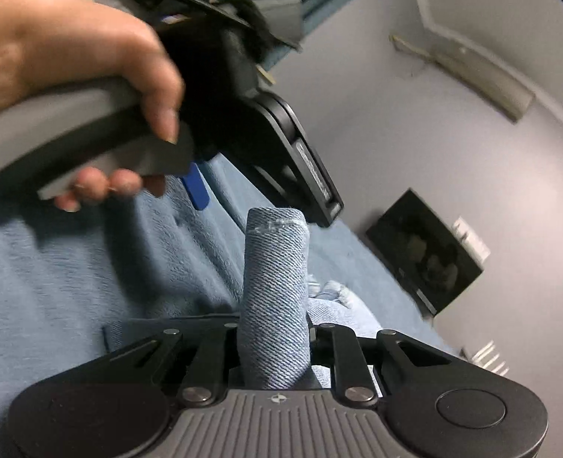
the spot at (250, 105) depth value (metres) = 0.13
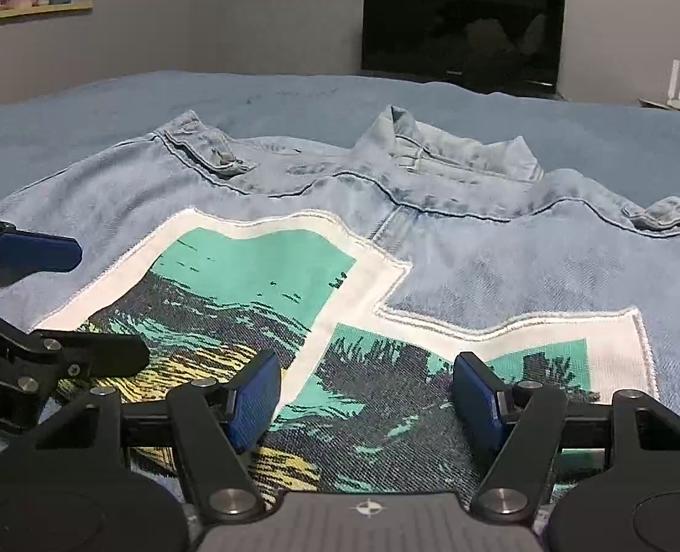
the spot at (607, 46) depth value (metres) = 1.43
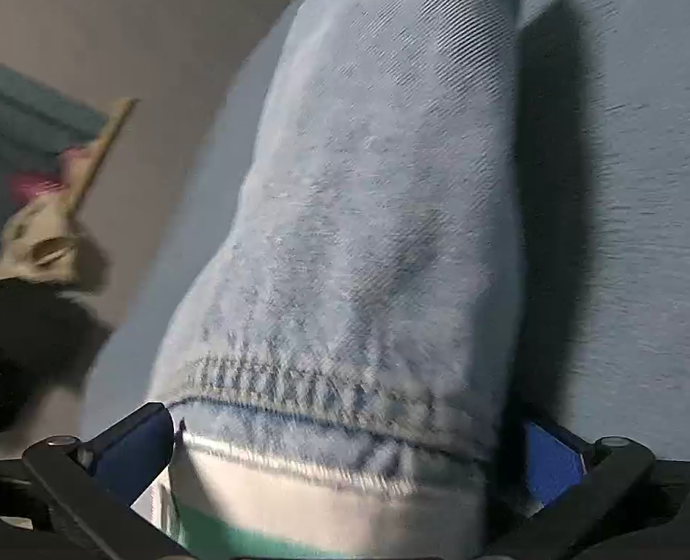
the spot at (145, 201) depth value (metres) = 2.25
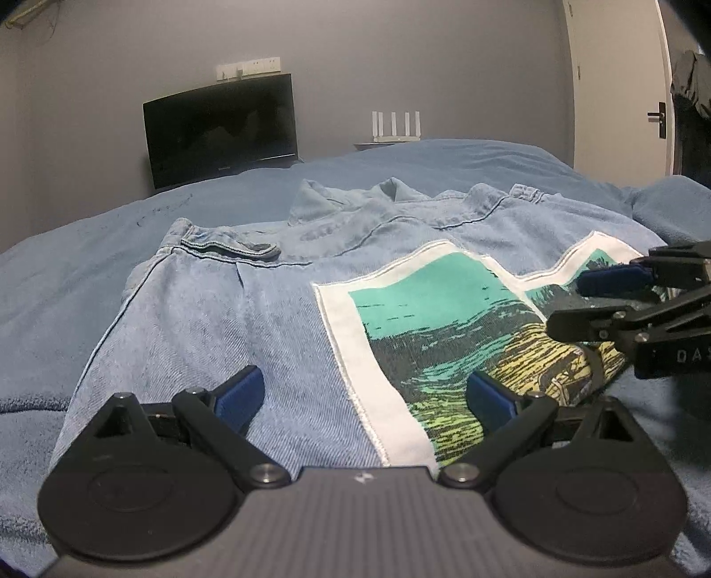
the spot at (255, 242) depth value (metres) = 0.31
